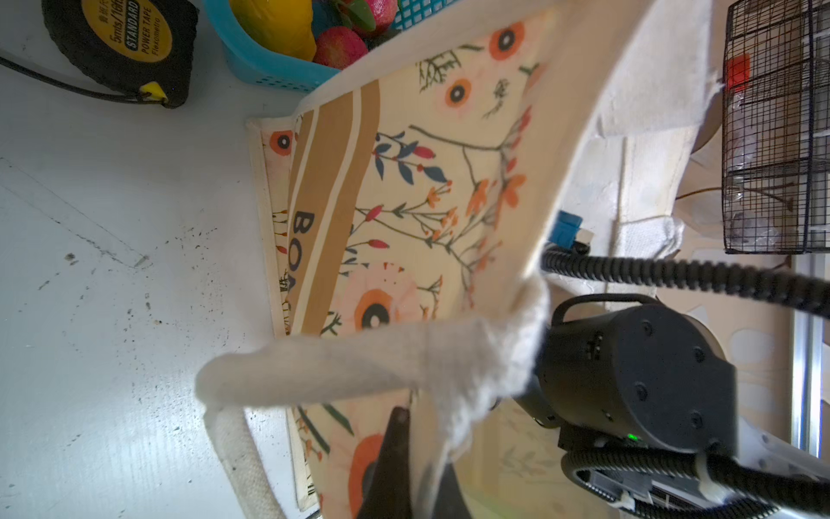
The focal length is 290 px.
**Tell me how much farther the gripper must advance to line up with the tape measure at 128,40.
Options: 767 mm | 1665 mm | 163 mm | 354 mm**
163 mm

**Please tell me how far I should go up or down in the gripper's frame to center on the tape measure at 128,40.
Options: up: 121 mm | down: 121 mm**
up: 121 mm

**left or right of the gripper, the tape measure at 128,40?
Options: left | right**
left

